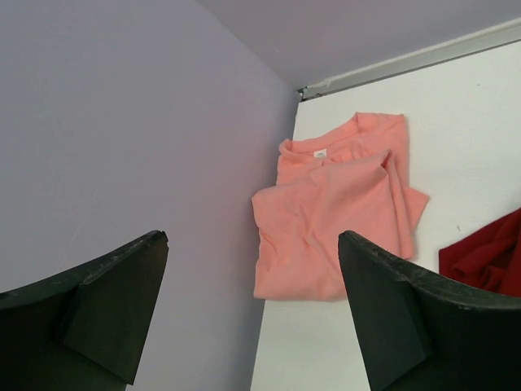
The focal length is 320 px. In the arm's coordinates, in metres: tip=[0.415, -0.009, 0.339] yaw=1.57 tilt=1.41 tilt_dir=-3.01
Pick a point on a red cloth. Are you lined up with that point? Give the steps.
Red cloth: at (483, 261)
Where the gripper would land if lowered vertically: (431, 310)
Offset right in the picture: about 0.067 m
Offset up in the picture: about 0.042 m
Picture right, in the arm's axes = (cos(yaw), sin(yaw)) = (cos(1.57), sin(1.57)) = (0.001, 1.000)
Picture up, in the arm's axes = (-sin(yaw), cos(yaw)) = (-1.000, 0.001)
Move = offset right * picture right + offset up * picture up = 0.067 * (0.001, 1.000) + 0.042 * (-1.000, 0.001) = (-0.042, 0.067) m
Goal = tip + move = (0.415, -0.009) + (-0.042, 0.067) = (0.373, 0.058) m
Distance to move = sqrt((-0.042)^2 + 0.067^2) = 0.079 m
Lined up (within 0.02 m)? 0.079 >= 0.02, so no
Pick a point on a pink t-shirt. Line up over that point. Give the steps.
Pink t-shirt: at (343, 179)
Where the gripper would land if lowered vertically: (431, 310)
Offset right in the picture: about -0.061 m
Offset up in the picture: about 0.174 m
Picture right, in the arm's axes = (cos(yaw), sin(yaw)) = (cos(1.57), sin(1.57)) = (0.001, 1.000)
Picture up, in the arm's axes = (-sin(yaw), cos(yaw)) = (-1.000, 0.001)
Move = offset right * picture right + offset up * picture up = -0.061 * (0.001, 1.000) + 0.174 * (-1.000, 0.001) = (-0.174, -0.061) m
Goal = tip + move = (0.415, -0.009) + (-0.174, -0.061) = (0.241, -0.070) m
Distance to move = sqrt((-0.174)^2 + (-0.061)^2) = 0.184 m
Lined up before the move (within 0.02 m)? 0.184 >= 0.02, so no
